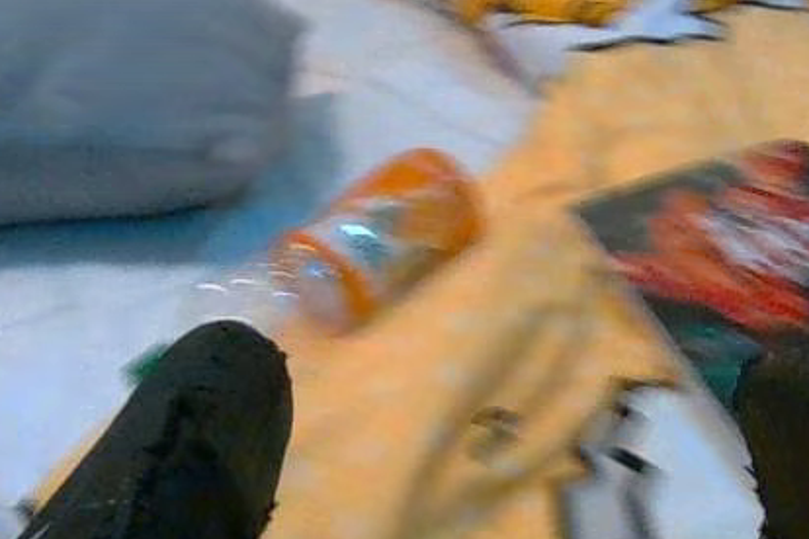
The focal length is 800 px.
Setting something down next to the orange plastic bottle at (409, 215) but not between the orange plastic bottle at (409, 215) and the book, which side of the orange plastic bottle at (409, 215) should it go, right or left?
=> left
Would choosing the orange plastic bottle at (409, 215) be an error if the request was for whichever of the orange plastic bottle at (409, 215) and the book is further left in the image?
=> no
